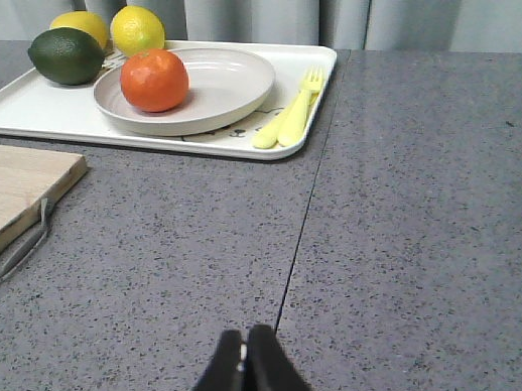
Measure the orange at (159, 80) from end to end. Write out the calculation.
Physical size ≈ 7.0 cm
Opposite edges: (120, 80), (188, 80)
Size in pixels = 188 - 120 = 68 px
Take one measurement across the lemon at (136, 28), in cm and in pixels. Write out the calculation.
Physical size ≈ 6.7 cm
Opposite edges: (111, 36), (161, 22)
Size in pixels = √((161 - 111)² + (36 - 22)²) = 52 px
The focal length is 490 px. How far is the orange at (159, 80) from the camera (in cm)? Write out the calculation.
Depth = focal length · physical size / size in pixels = 490 · 7.0 / 68 = 50.4 cm
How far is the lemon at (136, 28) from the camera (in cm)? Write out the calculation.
Depth = focal length · physical size / size in pixels = 490 · 6.7 / 52 = 63.1 cm
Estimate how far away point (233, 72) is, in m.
0.612
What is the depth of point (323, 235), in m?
0.373
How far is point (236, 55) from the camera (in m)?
0.609
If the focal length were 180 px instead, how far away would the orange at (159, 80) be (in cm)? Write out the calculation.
Depth = focal length · physical size / size in pixels = 180 · 7.0 / 68 = 18.5 cm
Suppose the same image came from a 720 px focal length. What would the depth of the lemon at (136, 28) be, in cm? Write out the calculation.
Depth = focal length · physical size / size in pixels = 720 · 6.7 / 52 = 92.8 cm
